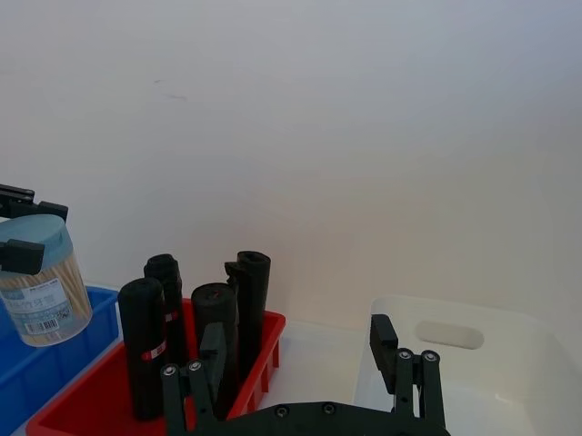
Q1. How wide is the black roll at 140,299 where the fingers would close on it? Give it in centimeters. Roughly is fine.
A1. 4 cm.

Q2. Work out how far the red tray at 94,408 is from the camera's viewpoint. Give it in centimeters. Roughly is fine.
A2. 38 cm.

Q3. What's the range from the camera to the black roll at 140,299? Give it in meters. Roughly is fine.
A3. 0.35 m.

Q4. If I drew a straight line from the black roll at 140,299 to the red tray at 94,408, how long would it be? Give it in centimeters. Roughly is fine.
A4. 14 cm.

